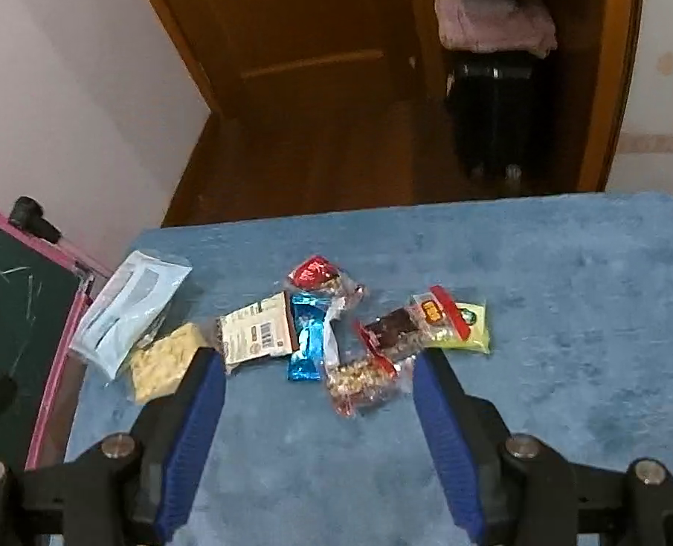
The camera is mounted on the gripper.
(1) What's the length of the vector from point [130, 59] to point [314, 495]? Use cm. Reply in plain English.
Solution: Close to 136.2 cm.
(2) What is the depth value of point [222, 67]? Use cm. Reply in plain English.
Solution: That's 152.0 cm.
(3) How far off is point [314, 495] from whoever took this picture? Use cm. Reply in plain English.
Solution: Point [314, 495] sits about 34.5 cm away.
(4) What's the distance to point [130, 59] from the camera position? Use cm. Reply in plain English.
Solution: Its depth is about 120.7 cm.
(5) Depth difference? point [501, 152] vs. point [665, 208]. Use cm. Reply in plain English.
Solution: I'd say 79.3 cm.
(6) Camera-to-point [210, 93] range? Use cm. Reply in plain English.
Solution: That's 163.6 cm.
